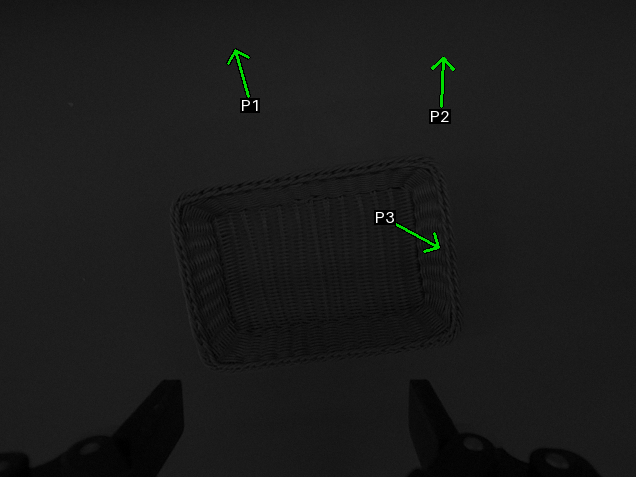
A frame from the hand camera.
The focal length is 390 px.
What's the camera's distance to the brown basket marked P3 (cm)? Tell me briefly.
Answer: I'd say 48.1 centimeters.
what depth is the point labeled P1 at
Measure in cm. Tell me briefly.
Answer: Estimated at 50.1 centimeters.
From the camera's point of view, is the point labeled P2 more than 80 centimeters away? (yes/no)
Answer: no
